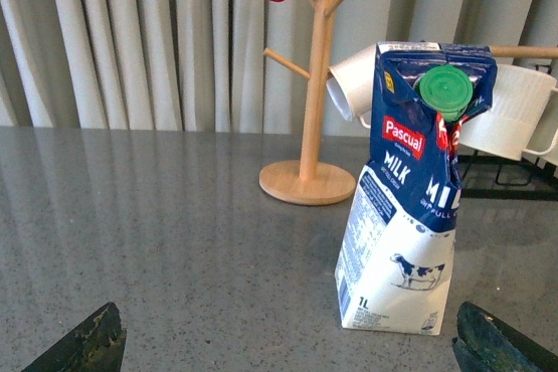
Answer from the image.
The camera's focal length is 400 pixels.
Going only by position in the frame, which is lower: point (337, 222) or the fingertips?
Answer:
The fingertips
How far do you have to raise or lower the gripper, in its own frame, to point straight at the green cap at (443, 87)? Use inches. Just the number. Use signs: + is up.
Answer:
+0.9
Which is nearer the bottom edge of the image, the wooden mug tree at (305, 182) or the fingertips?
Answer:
The fingertips
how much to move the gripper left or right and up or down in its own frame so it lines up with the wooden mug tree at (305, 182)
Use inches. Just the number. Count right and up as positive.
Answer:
+2.7, -5.7
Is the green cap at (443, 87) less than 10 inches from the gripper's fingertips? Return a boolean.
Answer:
True
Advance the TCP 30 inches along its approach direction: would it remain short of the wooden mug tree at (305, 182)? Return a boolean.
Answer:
False
